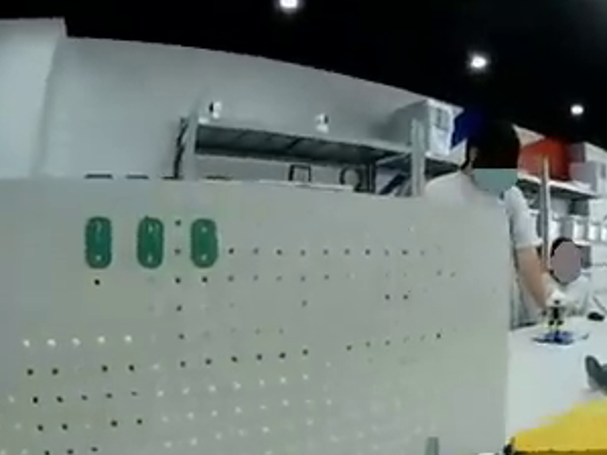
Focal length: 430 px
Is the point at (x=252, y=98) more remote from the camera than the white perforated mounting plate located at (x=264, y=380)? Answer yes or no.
Yes.
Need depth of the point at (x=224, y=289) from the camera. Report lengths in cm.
About 40.5 cm.
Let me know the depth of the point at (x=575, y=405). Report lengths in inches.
About 26.3 in.
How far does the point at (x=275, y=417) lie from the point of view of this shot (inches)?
About 16.2 in.
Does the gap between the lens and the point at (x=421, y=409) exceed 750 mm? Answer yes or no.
No.
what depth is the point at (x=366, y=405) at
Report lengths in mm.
About 455 mm.
